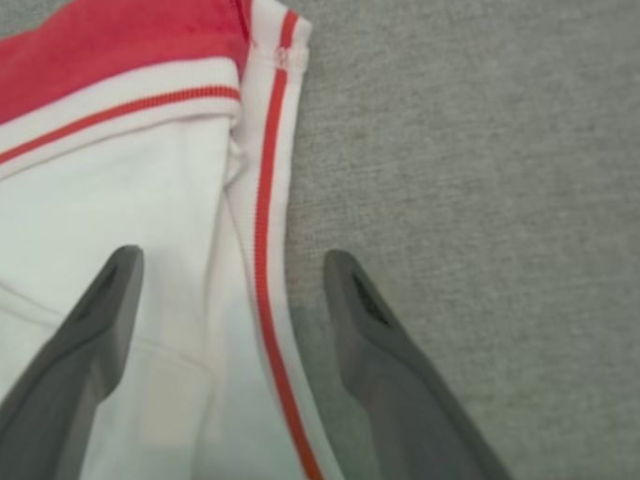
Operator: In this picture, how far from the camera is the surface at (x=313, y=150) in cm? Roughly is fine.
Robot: 12 cm
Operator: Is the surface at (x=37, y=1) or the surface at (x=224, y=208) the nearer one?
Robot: The surface at (x=224, y=208)
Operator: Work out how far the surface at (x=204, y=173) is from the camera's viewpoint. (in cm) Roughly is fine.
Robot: 11 cm
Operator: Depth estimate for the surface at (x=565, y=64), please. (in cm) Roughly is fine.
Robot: 13 cm
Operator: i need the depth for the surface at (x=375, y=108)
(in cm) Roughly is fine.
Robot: 12 cm
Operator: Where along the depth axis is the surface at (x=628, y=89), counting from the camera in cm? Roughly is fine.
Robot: 13 cm
